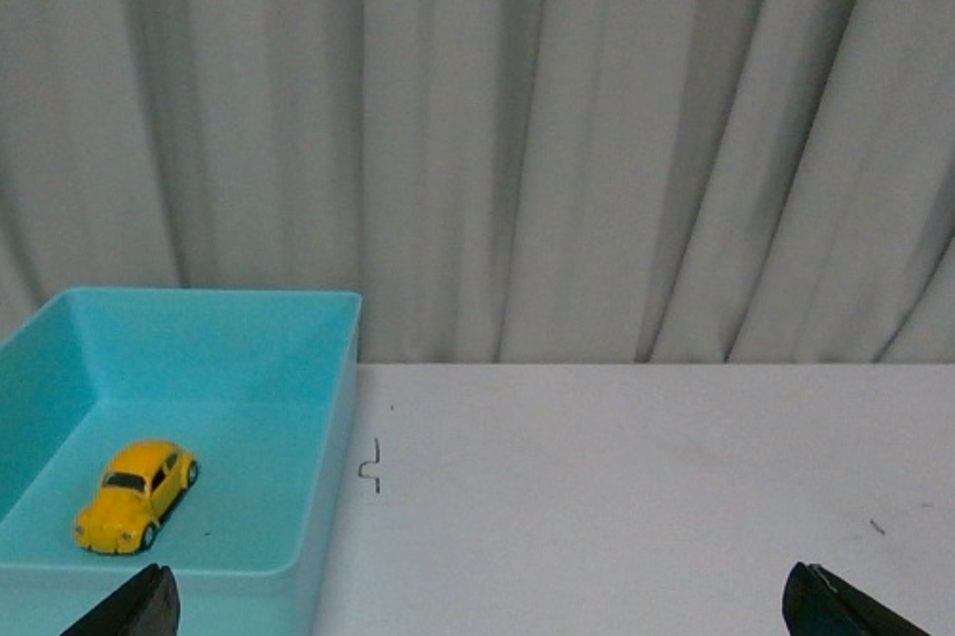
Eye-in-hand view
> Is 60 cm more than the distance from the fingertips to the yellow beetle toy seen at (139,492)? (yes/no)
Yes.
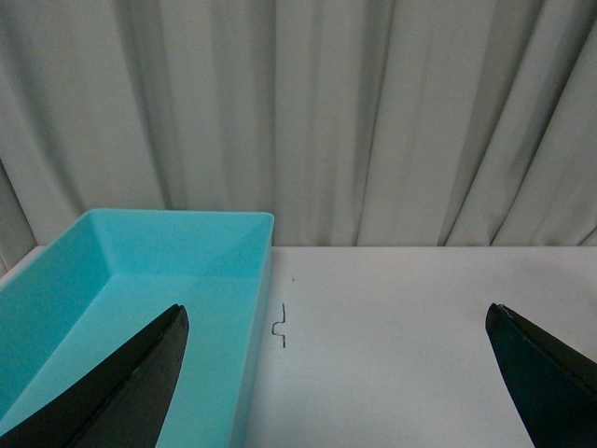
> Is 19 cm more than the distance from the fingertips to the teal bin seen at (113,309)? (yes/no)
No.
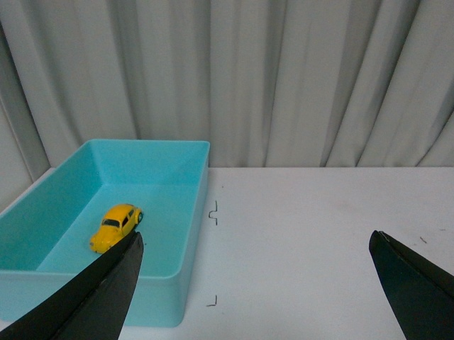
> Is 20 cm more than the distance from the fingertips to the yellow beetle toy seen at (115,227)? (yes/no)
No.
